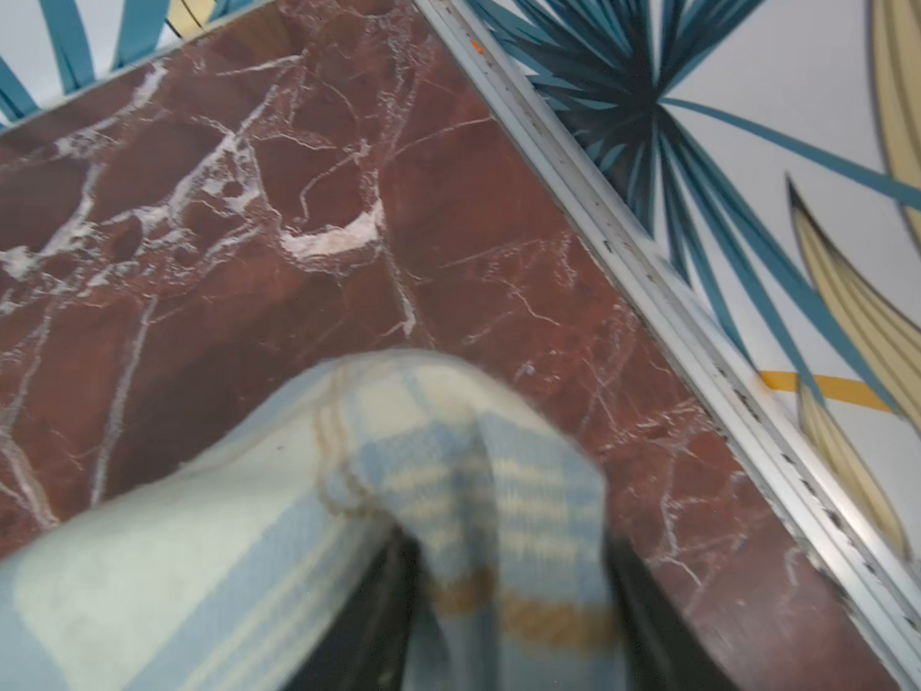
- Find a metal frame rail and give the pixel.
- column 661, row 283
